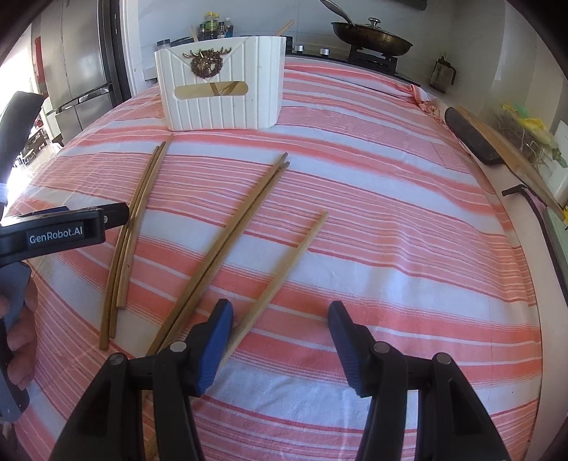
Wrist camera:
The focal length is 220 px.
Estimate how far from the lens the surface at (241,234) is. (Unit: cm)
Roughly 15.2 centimeters from the viewpoint.

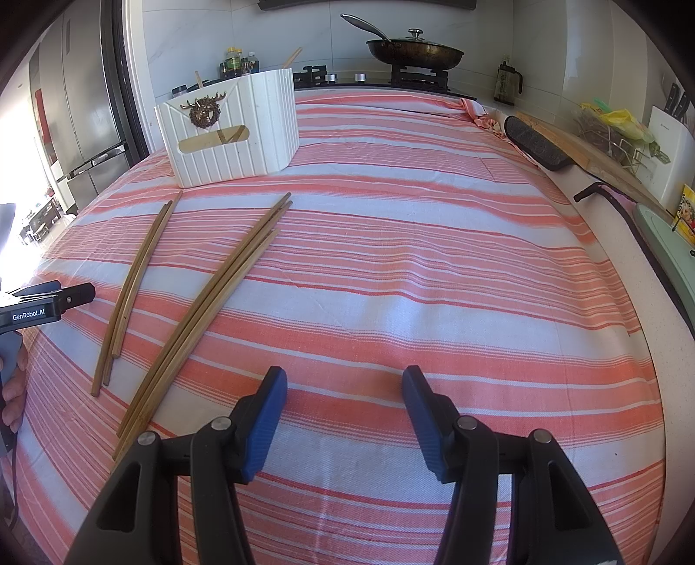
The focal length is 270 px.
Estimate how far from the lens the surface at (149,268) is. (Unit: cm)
Roughly 18.2 centimeters from the viewpoint.

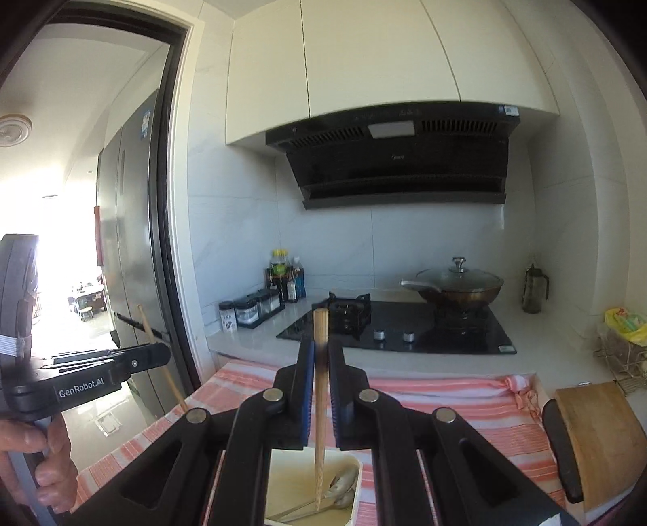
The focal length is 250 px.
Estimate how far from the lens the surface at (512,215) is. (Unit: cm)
Roughly 80.3 centimeters from the viewpoint.

